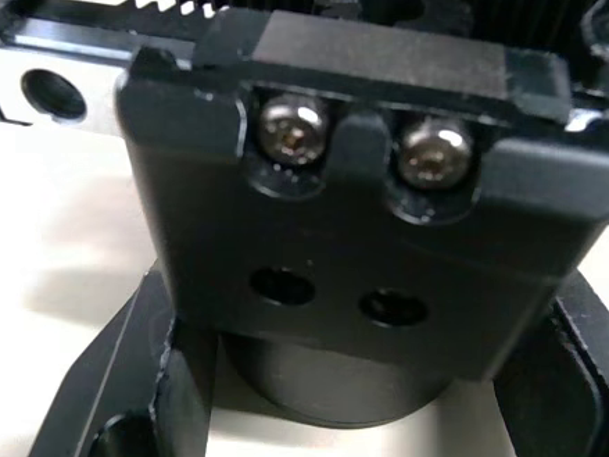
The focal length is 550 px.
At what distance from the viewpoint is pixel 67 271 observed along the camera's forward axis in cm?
10.1

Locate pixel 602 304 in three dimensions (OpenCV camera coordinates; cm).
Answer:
(3.8, 1.0, 6.9)

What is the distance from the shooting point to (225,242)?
2.05 inches

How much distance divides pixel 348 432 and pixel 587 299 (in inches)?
1.60

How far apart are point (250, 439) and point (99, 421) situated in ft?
0.109

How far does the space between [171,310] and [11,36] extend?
3.5 centimetres

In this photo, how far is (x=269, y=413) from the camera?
8.8 centimetres

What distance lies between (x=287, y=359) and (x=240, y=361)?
1.4 centimetres

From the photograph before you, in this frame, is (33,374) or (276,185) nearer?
(276,185)

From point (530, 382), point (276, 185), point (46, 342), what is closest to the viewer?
point (276, 185)

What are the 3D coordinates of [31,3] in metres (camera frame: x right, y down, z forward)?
(-0.030, -0.025, 0.060)

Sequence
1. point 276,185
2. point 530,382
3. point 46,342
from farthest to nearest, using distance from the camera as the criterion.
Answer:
point 46,342 > point 530,382 > point 276,185

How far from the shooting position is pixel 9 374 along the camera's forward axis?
0.090m

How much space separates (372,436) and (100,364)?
1.74 inches

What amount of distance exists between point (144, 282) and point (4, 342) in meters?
0.038

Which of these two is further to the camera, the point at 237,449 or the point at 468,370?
the point at 237,449

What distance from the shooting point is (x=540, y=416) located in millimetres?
69

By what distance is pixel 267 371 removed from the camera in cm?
7.6

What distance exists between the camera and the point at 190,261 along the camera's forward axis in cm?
5.4

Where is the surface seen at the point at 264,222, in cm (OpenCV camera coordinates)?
(-0.4, -0.1, 5.0)

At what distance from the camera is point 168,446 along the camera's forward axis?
6.1 centimetres

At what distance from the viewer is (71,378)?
2.48 inches

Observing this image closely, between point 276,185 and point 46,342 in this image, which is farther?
point 46,342
